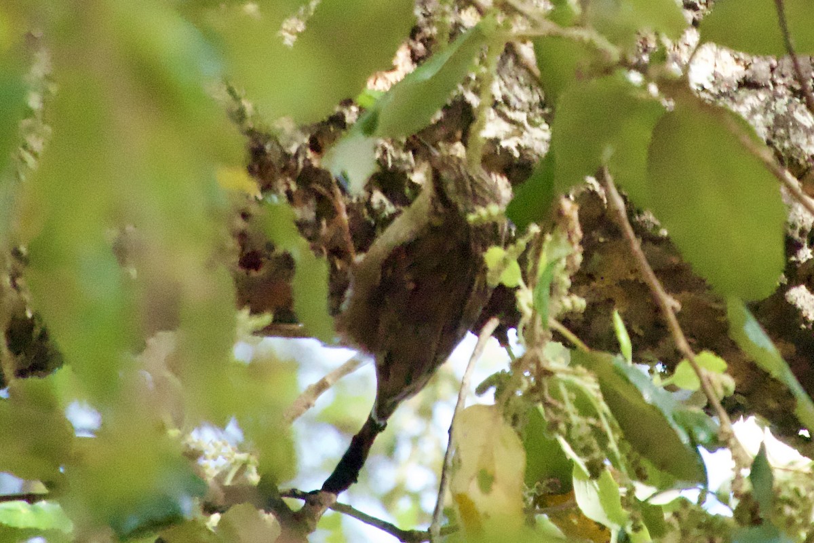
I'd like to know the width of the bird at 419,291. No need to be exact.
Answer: About 6 cm, judging by the image.
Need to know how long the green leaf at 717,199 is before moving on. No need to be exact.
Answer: Somewhere around 7 cm.
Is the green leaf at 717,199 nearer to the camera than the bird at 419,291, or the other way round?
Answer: The green leaf is in front.
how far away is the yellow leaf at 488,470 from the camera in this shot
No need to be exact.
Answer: That's 28 cm.
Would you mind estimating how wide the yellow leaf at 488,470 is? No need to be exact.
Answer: The yellow leaf at 488,470: about 3 cm.
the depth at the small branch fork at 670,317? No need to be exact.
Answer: Maybe 32 cm.
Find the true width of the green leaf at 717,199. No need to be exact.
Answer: Around 4 cm, I'd say.
